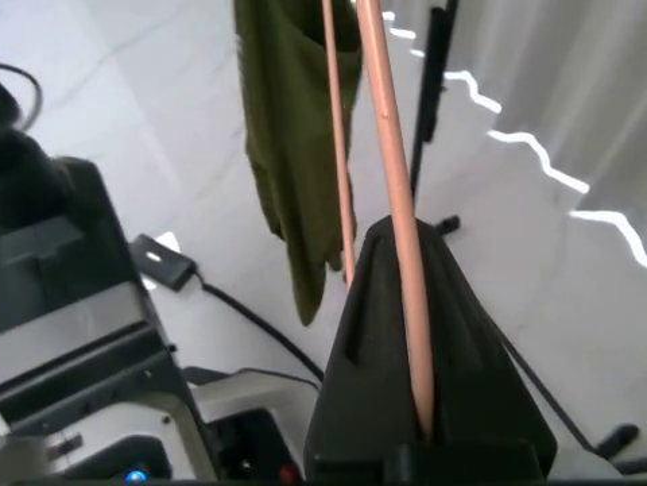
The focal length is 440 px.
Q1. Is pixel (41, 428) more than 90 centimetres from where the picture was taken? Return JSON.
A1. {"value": false}

